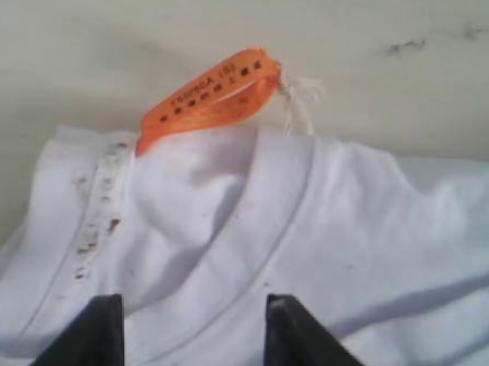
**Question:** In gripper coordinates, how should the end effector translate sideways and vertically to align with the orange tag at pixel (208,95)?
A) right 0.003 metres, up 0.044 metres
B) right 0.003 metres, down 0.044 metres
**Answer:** A)

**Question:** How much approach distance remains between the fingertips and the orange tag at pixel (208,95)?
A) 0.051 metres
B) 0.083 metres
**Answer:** A)

